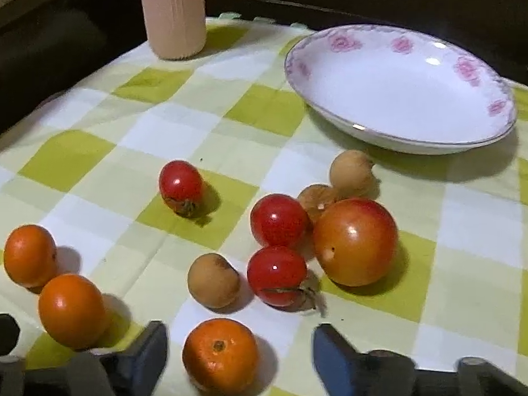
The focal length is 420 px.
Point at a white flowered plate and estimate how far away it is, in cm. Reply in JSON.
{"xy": [485, 123], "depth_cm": 27.7}
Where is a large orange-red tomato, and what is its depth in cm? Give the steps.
Pixel: (356, 241)
Edge pixels: (349, 198), (363, 287)
Size in pixels = sqrt((363 - 349)^2 + (287 - 198)^2) = 90 px
Real size: about 4.3 cm
Distance = focal length * real size / size in pixels = 420 * 4.3 / 90 = 20.1 cm
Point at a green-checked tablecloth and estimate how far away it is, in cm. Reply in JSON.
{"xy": [491, 248], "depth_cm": 21.8}
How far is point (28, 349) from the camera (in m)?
0.19
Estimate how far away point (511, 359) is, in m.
0.17
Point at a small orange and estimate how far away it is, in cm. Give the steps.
Pixel: (221, 355)
Edge pixels: (182, 357), (260, 357)
Size in pixels = 260 - 182 = 78 px
Real size: about 3.2 cm
Distance = focal length * real size / size in pixels = 420 * 3.2 / 78 = 17.2 cm
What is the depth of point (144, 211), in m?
0.25
